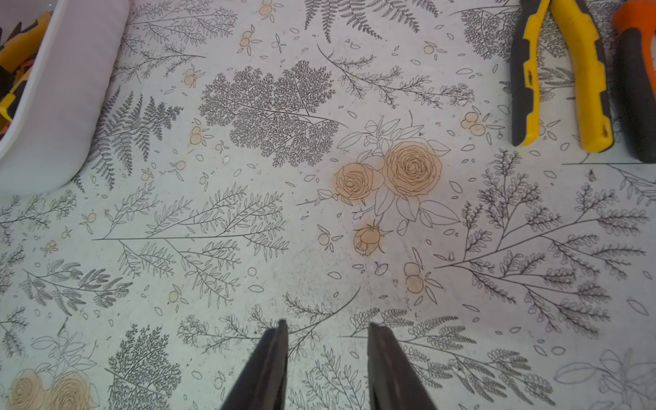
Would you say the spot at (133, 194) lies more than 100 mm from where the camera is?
yes
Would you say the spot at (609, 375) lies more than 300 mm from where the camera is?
no
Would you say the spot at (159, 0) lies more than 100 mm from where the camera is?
yes
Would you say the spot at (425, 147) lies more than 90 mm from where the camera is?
yes
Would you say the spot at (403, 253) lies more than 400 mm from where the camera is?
no
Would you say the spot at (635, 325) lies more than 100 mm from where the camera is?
yes
